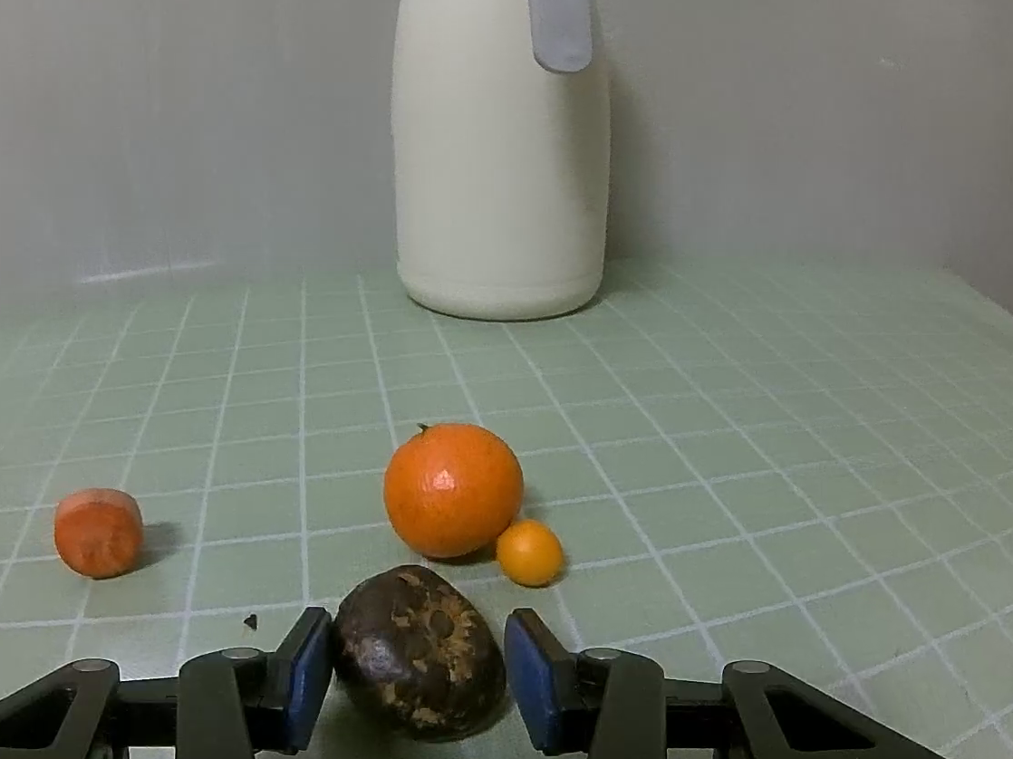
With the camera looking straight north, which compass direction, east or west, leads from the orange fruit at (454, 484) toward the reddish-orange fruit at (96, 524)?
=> west
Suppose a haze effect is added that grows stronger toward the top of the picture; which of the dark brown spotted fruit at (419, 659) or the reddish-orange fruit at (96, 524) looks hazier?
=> the reddish-orange fruit
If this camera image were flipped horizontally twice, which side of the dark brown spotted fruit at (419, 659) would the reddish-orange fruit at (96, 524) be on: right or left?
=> left
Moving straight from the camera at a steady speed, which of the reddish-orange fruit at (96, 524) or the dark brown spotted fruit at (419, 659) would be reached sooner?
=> the dark brown spotted fruit
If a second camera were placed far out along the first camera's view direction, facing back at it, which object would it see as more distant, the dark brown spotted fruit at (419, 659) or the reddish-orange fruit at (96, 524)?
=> the dark brown spotted fruit
